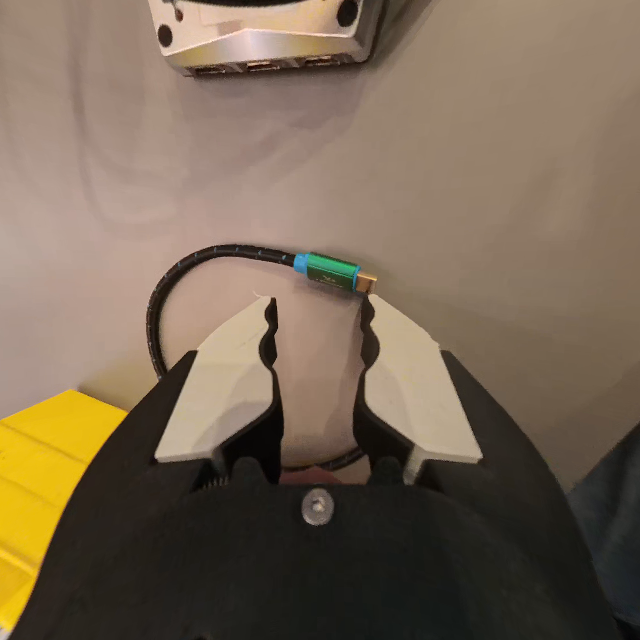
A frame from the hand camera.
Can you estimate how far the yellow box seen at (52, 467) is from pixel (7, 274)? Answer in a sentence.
The real-world distance between pixel (7, 274) and the yellow box seen at (52, 467) is approximately 0.160 metres.
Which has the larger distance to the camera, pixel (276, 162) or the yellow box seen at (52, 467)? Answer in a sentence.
Of the two, pixel (276, 162) and the yellow box seen at (52, 467), the farther is the yellow box seen at (52, 467).
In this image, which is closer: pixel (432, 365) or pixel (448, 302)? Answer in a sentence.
Checking pixel (432, 365) against pixel (448, 302), the one with less depth is pixel (432, 365).
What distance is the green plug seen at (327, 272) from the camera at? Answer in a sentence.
By my estimate, the green plug seen at (327, 272) is 0.131 metres from the camera.
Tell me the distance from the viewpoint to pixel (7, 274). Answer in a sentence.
In camera coordinates, pixel (7, 274) has a depth of 0.217 metres.
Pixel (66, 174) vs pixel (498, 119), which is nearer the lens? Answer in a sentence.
From the camera's viewpoint, the closer of pixel (66, 174) and pixel (498, 119) is pixel (498, 119).
